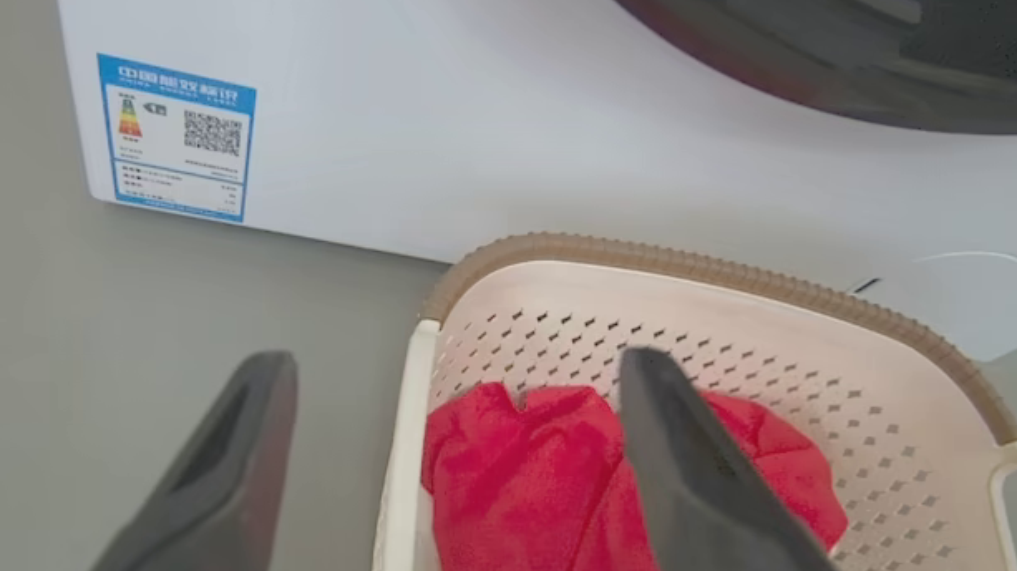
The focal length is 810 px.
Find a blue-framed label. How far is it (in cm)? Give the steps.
Location: (176, 113)
Edge pixels: (107, 127), (249, 153)
Size in the image = sqrt((249 - 107)^2 + (153 - 127)^2) = 144 px
Actual size: about 7.0 cm
Distance = focal length * actual size / size in the image = 810 * 7.0 / 144 = 39.4 cm
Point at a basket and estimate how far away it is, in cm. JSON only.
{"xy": [536, 312], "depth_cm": 38.1}
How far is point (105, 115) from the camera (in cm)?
39.0
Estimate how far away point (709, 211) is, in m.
0.424
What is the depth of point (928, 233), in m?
0.427
